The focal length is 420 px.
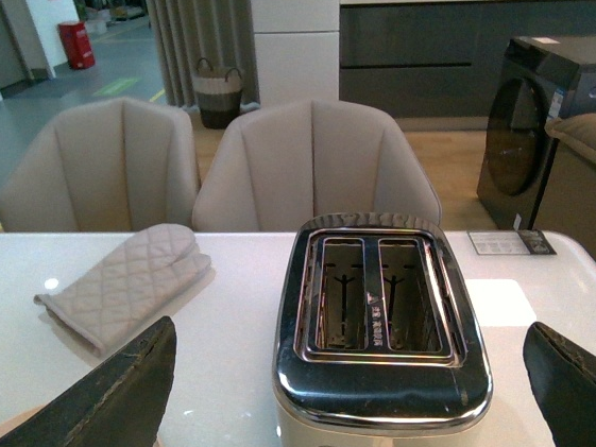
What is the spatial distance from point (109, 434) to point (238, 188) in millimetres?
829

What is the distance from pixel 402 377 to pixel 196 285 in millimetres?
469

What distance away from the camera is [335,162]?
2.955 feet

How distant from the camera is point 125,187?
1.031m

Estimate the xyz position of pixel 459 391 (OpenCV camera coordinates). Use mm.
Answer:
(103, 108, 262)

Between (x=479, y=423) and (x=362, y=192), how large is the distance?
673 mm

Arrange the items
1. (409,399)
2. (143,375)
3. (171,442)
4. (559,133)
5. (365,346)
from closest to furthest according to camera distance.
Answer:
1. (143,375)
2. (409,399)
3. (365,346)
4. (171,442)
5. (559,133)

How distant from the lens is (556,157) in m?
1.476

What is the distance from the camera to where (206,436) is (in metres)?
0.451

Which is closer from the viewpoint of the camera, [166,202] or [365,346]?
[365,346]

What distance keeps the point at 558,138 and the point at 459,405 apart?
57.96 inches

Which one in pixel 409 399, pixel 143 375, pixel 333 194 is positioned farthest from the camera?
pixel 333 194

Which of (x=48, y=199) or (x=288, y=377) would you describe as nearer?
(x=288, y=377)

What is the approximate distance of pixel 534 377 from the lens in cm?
9.3

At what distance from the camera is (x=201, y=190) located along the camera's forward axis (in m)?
0.873

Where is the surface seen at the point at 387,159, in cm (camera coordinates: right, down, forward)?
(18.2, -12.9, 85.9)

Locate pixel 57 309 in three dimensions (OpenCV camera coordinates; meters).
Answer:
(-0.326, 0.117, 0.580)

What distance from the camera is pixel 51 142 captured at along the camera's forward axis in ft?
3.235

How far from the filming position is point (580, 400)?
0.078m

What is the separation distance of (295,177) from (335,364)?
2.187ft

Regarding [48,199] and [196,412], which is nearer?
[196,412]

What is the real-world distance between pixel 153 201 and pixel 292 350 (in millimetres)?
783

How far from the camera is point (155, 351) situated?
87 millimetres
